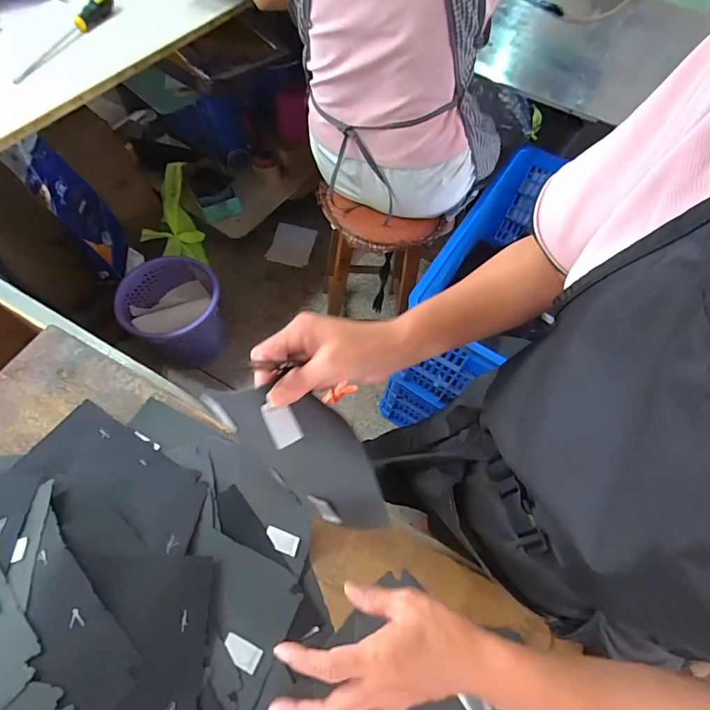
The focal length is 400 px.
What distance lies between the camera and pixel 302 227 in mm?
1730

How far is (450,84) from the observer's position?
67.4 centimetres

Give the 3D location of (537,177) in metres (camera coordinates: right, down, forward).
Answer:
(0.479, -0.464, 1.058)

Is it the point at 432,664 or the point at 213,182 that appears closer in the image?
the point at 432,664

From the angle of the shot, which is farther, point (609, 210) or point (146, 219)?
point (146, 219)

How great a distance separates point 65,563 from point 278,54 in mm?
1537

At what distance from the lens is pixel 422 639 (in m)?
0.284

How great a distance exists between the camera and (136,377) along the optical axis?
52.0 centimetres

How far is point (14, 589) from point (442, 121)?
845 millimetres

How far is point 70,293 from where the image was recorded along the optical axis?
1.490m

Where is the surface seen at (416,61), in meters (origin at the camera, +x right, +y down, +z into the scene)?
(0.096, -0.457, 0.629)

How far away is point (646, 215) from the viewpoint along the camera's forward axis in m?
0.227

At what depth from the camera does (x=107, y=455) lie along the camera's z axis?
1.526 ft

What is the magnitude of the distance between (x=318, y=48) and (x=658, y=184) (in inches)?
27.20

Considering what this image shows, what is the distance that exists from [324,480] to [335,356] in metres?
0.122

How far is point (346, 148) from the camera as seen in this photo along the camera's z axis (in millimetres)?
792

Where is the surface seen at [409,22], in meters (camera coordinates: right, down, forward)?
(0.080, -0.484, 0.588)

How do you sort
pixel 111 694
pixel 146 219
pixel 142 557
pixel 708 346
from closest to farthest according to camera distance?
pixel 708 346
pixel 111 694
pixel 142 557
pixel 146 219

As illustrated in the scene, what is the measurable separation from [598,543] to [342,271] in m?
0.966

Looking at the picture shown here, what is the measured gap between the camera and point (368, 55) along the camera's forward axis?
0.641 metres

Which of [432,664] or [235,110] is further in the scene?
[235,110]

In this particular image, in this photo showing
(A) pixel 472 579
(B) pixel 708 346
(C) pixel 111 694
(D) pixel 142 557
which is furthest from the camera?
(A) pixel 472 579

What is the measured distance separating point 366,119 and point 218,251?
1076mm
